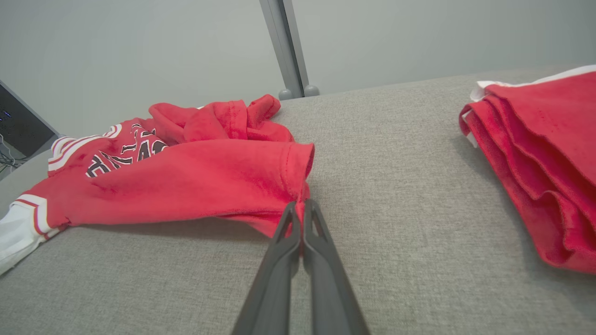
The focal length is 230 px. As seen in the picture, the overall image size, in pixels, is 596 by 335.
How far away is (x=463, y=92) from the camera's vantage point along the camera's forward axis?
230mm

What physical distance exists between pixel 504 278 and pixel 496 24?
584 mm

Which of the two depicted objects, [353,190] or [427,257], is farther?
[353,190]

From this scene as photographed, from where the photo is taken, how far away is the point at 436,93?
239mm

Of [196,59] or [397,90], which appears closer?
[397,90]

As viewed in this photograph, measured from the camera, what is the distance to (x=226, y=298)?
5.32 inches

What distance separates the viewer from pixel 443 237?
0.421ft

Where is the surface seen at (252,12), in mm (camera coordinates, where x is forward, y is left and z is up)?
(498, 100, 384)

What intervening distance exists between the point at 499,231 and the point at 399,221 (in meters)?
0.052

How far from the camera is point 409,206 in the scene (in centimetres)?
14.7

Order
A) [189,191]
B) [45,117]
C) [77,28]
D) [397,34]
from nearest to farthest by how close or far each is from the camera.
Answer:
[189,191], [397,34], [77,28], [45,117]

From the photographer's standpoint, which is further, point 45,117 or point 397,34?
point 45,117

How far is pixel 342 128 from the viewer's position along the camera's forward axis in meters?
0.228

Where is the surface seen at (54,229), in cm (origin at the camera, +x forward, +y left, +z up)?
(21.3, 23.5, -4.1)

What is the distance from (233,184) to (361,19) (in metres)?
0.517

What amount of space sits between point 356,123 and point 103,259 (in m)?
0.253

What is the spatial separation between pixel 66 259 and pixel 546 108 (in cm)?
36.0

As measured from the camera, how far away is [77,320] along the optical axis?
0.150 metres

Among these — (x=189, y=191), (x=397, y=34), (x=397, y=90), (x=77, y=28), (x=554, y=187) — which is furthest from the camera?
(x=77, y=28)

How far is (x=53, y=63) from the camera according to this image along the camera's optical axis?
2.120 ft

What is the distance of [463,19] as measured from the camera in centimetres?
44.5

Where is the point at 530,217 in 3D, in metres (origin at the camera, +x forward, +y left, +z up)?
(0.113, -0.120, -0.016)

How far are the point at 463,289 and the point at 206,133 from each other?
20.2 centimetres
